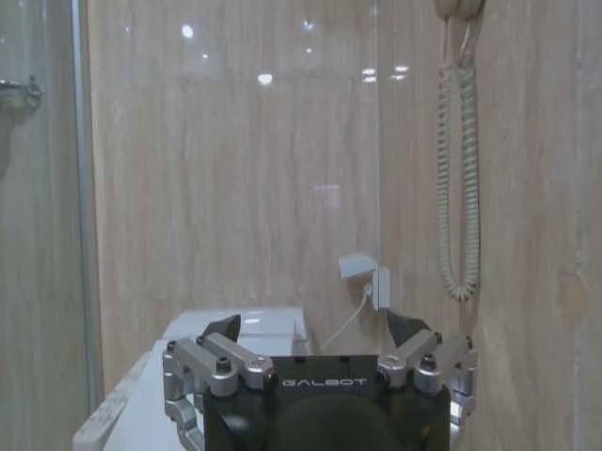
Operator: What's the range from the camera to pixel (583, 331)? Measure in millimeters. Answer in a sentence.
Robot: The camera is separated from pixel (583, 331) by 228 mm.
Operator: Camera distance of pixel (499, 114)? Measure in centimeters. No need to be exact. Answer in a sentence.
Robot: The distance from the camera to pixel (499, 114) is 34 cm.
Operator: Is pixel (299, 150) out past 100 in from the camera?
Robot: No
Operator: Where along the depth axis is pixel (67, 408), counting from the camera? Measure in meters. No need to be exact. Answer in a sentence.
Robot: The range from the camera to pixel (67, 408) is 1.02 m.
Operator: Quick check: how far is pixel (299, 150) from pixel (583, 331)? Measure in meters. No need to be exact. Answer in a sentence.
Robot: A string stretched from pixel (299, 150) to pixel (583, 331) would measure 0.89 m.
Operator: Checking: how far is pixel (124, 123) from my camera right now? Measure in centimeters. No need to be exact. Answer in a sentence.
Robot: Measured from the camera, pixel (124, 123) is 108 cm away.
